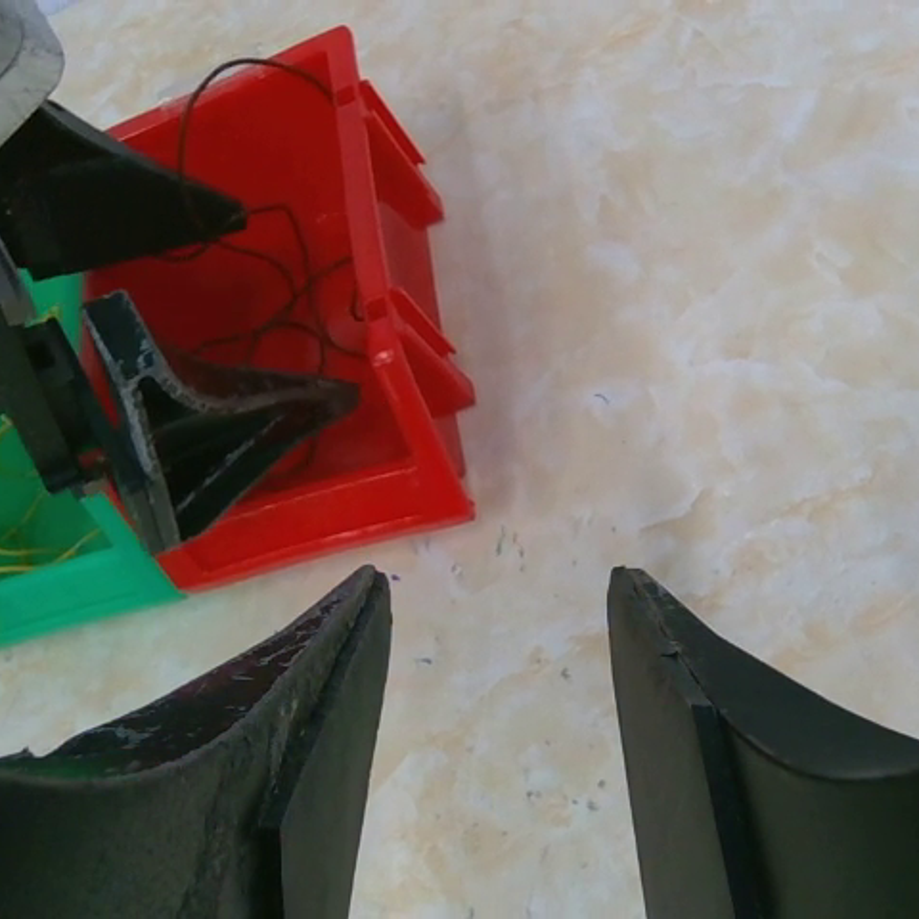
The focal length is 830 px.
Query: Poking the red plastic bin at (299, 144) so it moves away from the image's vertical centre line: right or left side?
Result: right
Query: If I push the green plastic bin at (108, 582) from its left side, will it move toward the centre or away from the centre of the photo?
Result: toward the centre
